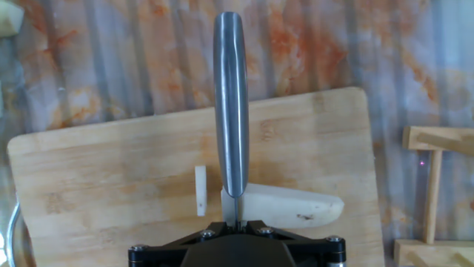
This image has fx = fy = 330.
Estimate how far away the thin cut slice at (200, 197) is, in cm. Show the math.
Real size ≈ 4.6 cm
Edge pixels: (200, 166), (201, 216)
Size in the image = √((201 - 200)² + (216 - 166)²) = 50 px
Depth = focal length × real size / size in the image = 330 × 4.6 / 50 = 30.4 cm
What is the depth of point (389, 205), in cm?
33.3
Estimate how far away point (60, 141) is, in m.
0.313
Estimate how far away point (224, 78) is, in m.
0.158
